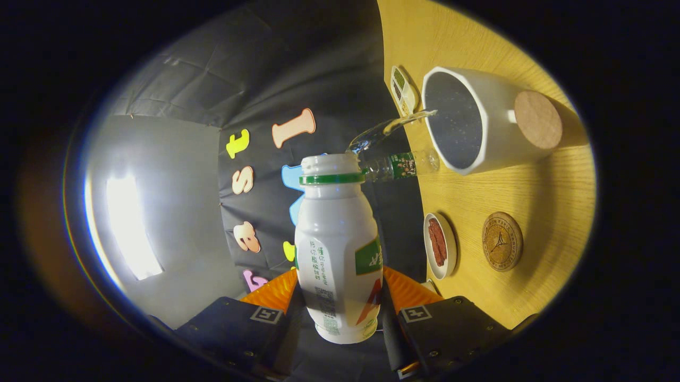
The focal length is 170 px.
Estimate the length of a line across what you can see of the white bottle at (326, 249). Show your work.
Real size: about 4.7 cm
Endpoints: (296, 251), (380, 246)
Size in the image = sqrt((380 - 296)^2 + (251 - 246)^2) = 84 px
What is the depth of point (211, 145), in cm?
98.2
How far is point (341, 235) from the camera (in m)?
0.083
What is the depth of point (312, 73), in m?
0.639
